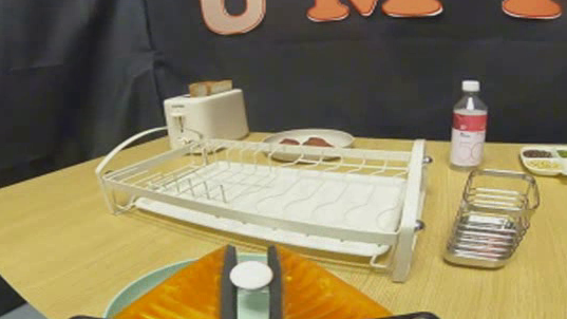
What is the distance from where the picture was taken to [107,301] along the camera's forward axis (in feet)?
0.927

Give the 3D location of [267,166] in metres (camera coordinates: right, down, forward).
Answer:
(-0.028, 0.015, 0.626)

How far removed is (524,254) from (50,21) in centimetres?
133.9

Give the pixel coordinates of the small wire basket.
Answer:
(491, 218)

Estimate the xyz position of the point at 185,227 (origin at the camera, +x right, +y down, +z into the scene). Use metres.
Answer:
(-0.125, 0.104, 0.430)

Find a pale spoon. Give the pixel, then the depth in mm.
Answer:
(250, 276), 123 mm

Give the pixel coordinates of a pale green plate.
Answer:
(151,286)

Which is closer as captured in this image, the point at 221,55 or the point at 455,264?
the point at 455,264

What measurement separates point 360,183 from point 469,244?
0.237 metres

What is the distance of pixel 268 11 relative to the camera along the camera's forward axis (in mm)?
962

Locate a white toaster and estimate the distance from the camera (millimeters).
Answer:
(206, 114), 703 millimeters

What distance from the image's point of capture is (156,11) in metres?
1.143

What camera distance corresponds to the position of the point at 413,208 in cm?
27.5

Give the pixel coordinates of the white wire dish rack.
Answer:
(276, 196)

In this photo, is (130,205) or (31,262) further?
(130,205)

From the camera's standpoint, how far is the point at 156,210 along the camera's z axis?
18.03 inches

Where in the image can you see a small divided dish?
(560, 161)

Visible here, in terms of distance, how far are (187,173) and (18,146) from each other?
0.712 m

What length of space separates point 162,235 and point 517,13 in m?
0.944

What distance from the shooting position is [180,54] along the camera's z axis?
1182mm

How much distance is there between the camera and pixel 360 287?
0.304 meters

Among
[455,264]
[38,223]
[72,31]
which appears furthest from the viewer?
[72,31]

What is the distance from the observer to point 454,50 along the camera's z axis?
0.768 meters
